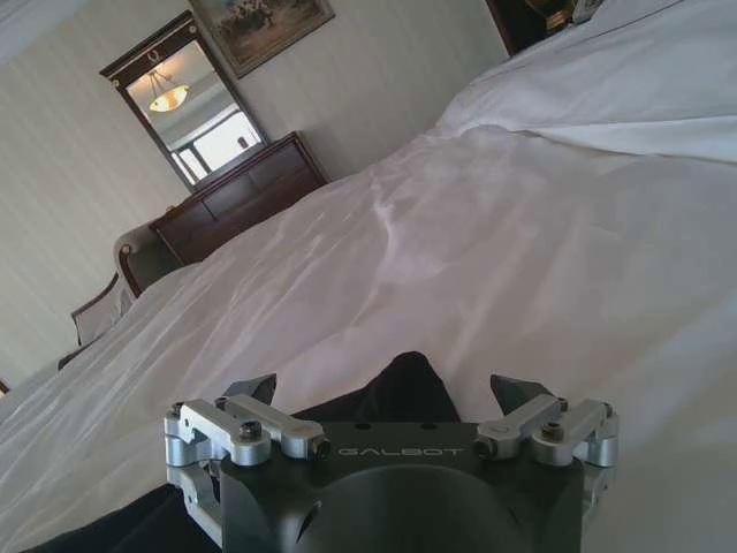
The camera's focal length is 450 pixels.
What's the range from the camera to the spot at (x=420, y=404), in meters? 0.241 meters.
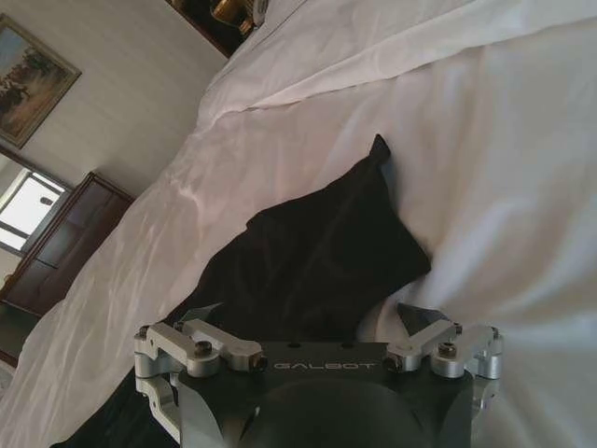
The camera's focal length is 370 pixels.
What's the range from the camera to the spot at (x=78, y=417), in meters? 0.487 meters.
